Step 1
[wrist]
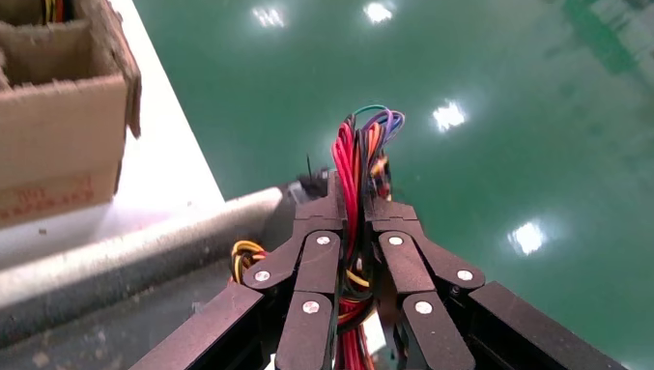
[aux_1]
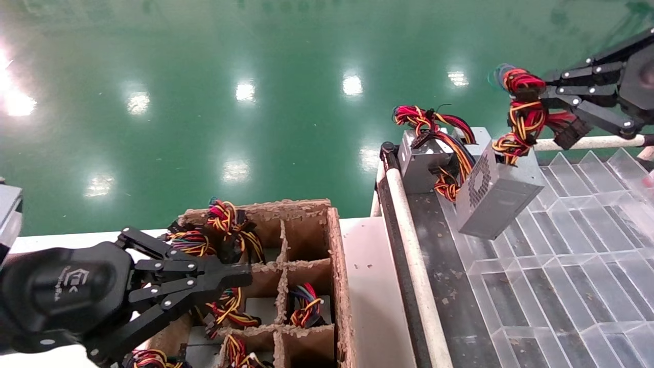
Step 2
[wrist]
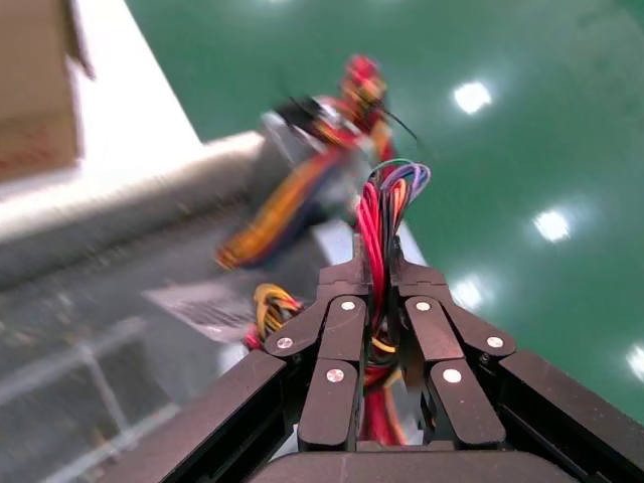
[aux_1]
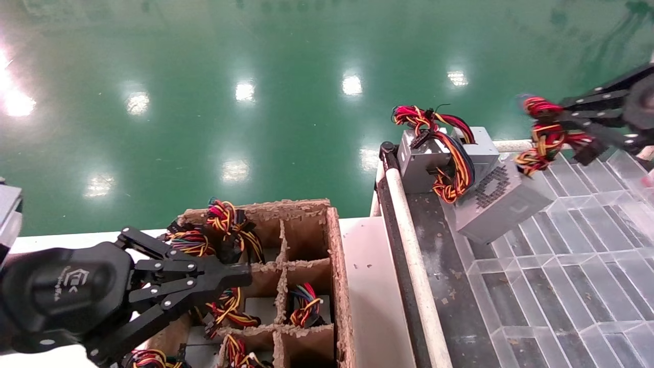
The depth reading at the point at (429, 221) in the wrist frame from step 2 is 5.2 ft.
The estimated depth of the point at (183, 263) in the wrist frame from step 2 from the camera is 1.5 ft.
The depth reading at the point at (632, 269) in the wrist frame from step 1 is 7.0 ft.
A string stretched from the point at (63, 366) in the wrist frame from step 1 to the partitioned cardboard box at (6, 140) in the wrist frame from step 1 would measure 0.7 ft.
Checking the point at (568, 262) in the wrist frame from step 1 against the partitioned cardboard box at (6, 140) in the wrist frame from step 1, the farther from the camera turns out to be the point at (568, 262) in the wrist frame from step 1.
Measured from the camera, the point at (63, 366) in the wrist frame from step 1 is 1.3 ft away.
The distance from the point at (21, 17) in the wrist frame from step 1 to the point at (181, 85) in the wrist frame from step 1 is 4.0 ft.
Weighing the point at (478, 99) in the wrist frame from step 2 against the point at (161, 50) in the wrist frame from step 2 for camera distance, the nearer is the point at (161, 50) in the wrist frame from step 2.
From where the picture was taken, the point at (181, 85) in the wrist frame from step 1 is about 5.3 ft away.
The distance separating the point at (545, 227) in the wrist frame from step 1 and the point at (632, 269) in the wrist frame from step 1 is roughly 1.9 ft.
